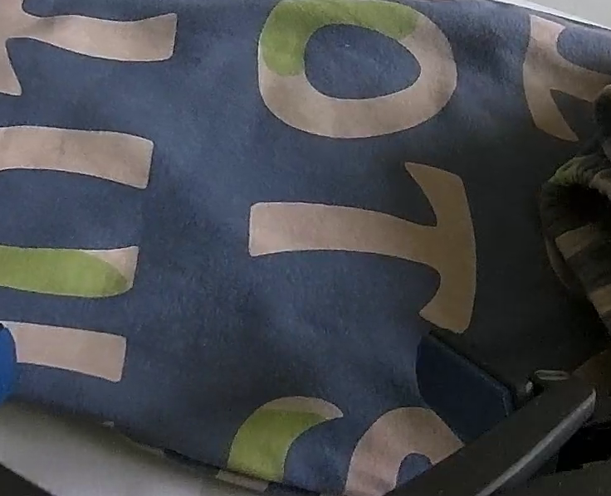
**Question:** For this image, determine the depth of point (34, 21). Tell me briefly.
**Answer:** Point (34, 21) is at a depth of 19.2 cm.

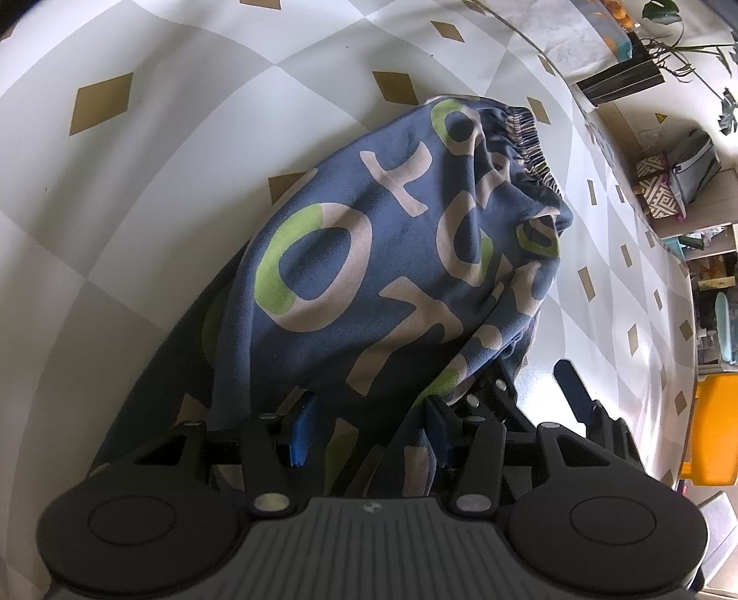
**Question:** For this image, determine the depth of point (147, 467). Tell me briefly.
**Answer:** Point (147, 467) is at a depth of 6.3 cm.

